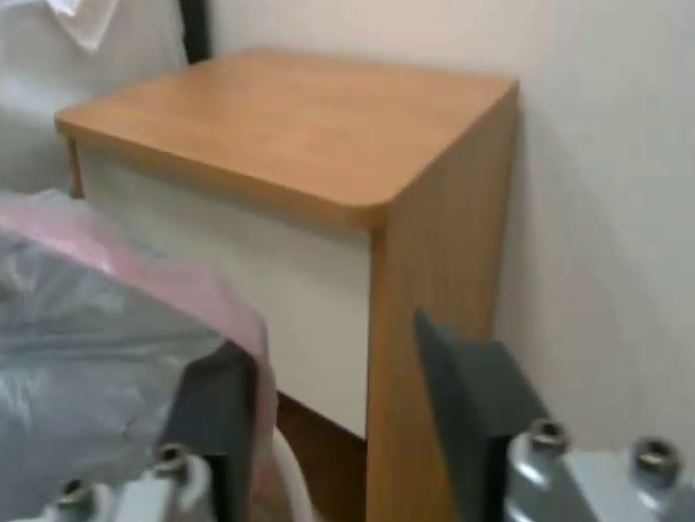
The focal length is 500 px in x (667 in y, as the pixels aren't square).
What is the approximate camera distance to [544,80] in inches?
23.31

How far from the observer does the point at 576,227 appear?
2.058 ft

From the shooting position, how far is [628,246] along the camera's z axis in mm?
604

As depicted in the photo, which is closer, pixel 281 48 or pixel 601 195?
pixel 601 195

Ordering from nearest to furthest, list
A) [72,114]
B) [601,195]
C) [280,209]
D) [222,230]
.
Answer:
[280,209], [222,230], [72,114], [601,195]

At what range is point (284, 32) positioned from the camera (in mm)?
746

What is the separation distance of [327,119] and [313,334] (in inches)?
6.20

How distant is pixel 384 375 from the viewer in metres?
0.405

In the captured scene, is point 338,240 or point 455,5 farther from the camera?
point 455,5

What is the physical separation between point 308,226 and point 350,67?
0.304 m

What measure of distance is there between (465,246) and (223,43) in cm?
49.5

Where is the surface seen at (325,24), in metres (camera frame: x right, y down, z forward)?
(-0.033, -0.247, 0.709)

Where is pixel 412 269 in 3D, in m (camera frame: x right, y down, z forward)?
(0.051, 0.005, 0.408)

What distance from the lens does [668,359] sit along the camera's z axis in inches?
24.53

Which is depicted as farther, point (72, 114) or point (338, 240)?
point (72, 114)

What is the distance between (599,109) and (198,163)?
43.4 centimetres

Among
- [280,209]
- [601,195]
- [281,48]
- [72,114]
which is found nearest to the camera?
[280,209]

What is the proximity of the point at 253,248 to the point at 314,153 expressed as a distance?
0.255ft

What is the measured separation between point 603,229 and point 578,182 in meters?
0.051

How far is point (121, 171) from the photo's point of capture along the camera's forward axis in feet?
1.573

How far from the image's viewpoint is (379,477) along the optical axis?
43.9cm

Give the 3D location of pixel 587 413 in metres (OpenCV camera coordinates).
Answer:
(0.327, 0.158, 0.703)

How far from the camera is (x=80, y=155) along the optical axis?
20.20 inches
